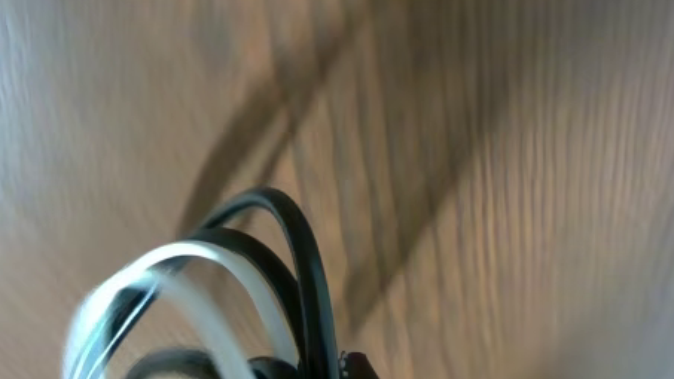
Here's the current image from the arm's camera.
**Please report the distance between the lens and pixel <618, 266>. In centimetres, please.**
29.0 cm

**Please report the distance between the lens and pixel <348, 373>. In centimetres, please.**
8.3 cm

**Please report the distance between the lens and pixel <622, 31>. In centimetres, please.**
20.0 cm

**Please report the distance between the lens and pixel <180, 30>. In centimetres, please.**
14.5 cm

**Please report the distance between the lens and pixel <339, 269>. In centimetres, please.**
21.6 cm

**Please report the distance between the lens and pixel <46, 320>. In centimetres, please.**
17.9 cm

